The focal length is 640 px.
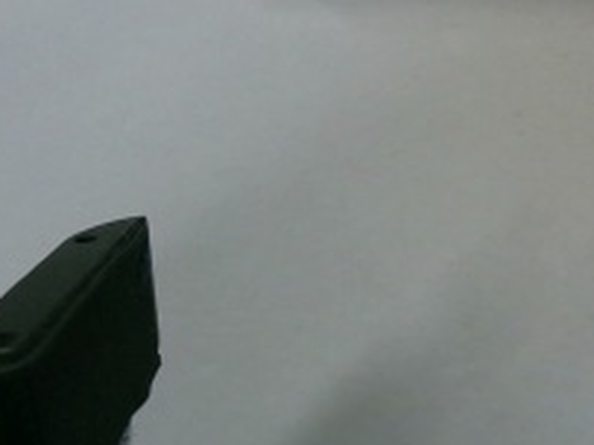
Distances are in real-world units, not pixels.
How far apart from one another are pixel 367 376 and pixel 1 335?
92 mm

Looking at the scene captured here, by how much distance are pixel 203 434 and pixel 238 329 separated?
25 millimetres

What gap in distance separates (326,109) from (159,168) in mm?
52

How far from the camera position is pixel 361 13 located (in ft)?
0.695

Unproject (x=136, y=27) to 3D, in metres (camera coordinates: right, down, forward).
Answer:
(-0.055, -0.067, 0.219)

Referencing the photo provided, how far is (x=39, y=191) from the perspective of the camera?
184mm

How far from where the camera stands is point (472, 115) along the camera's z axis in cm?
18.3

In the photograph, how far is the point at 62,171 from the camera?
18.7 centimetres

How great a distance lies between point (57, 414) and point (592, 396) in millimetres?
114

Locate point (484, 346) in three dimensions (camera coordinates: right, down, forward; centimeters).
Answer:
(4.4, 2.9, 14.5)

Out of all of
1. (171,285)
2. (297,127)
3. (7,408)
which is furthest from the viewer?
(297,127)

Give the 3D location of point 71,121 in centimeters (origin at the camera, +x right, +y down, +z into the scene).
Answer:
(-6.8, -3.1, 19.8)

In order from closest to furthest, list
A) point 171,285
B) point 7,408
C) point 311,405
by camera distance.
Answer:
point 7,408 < point 311,405 < point 171,285

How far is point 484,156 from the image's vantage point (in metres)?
0.174

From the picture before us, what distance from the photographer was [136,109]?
0.198m

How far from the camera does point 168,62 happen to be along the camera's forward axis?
20.8cm

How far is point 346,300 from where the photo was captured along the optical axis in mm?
155

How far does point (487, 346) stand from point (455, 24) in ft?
0.367

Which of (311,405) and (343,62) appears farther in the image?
(343,62)

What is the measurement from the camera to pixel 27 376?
0.065 metres

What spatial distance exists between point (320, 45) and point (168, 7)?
0.191ft

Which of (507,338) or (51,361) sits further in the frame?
(507,338)

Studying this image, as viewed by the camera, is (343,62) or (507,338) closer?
(507,338)
